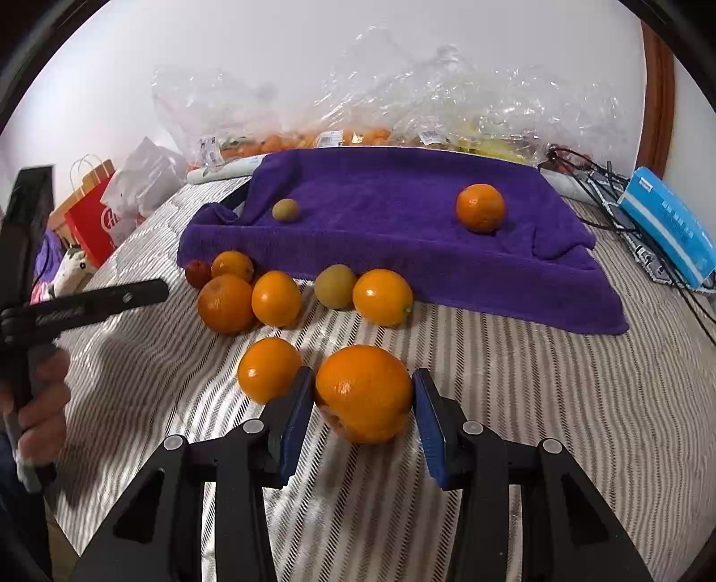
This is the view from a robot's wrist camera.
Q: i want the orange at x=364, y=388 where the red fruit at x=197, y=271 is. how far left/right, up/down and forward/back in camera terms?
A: left: 13.9 cm, then up: 5.8 cm, then forward: 10.3 cm
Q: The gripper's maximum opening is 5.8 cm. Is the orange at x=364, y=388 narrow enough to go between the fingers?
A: yes
